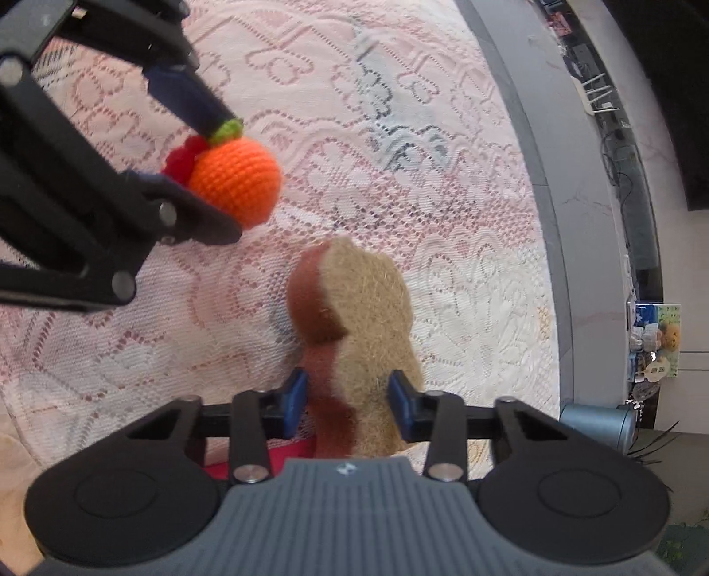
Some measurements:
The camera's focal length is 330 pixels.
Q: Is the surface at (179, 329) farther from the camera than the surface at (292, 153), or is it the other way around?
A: It would be the surface at (292, 153).
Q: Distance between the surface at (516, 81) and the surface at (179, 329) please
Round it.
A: Somewhere around 172 cm.
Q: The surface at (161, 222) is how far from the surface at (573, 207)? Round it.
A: It comes to 158 cm.
